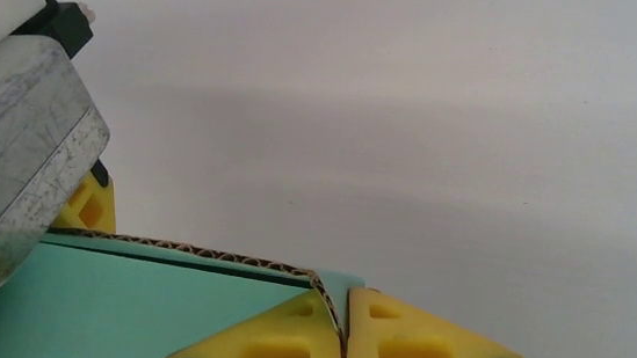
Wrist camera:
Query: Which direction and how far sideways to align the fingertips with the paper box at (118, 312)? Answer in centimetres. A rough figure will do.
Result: left by 5
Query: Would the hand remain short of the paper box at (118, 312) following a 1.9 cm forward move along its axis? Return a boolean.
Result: false
